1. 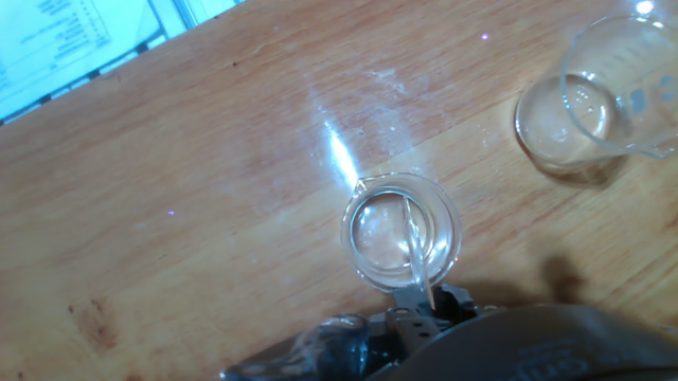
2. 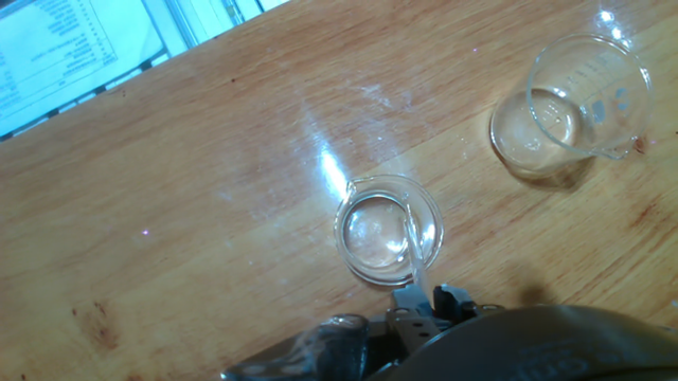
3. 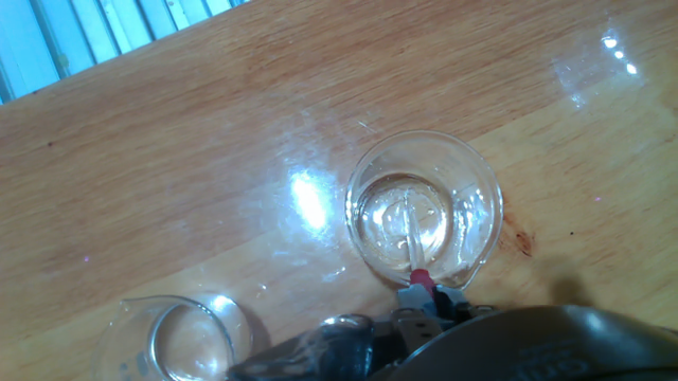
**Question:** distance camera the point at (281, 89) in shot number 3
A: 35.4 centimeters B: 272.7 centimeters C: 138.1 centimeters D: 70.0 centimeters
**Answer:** A

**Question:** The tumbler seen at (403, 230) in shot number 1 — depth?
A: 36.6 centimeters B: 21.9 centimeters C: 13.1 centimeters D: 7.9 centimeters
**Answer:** A

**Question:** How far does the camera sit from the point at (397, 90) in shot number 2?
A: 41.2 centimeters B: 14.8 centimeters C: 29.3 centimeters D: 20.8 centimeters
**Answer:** A

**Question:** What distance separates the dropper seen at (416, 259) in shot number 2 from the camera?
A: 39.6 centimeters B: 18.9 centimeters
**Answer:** A

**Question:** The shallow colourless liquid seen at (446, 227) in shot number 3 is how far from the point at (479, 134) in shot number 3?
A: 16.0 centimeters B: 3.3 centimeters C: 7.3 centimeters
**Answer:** C

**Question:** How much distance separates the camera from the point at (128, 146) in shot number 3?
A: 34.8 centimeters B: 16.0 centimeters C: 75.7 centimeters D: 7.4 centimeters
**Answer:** A

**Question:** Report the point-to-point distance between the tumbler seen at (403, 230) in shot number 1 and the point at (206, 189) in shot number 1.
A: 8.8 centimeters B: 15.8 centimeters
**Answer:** B

